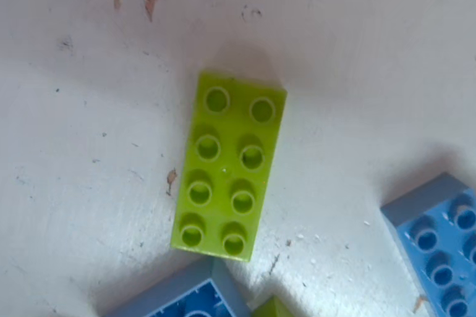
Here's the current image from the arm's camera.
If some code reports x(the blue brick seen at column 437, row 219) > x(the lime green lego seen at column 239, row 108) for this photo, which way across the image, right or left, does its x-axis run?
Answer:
right
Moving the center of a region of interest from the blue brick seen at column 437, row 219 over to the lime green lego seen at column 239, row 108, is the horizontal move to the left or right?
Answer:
left
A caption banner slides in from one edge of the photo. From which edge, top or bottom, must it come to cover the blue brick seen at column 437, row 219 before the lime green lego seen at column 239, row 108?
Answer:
bottom
